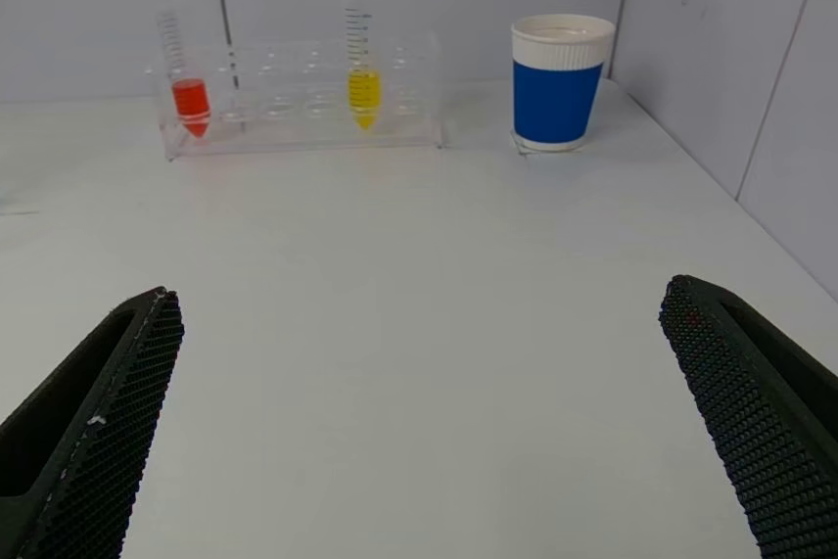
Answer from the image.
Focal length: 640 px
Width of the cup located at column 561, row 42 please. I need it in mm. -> about 63 mm
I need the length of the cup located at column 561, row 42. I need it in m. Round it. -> about 0.11 m
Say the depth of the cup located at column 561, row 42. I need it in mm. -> about 461 mm
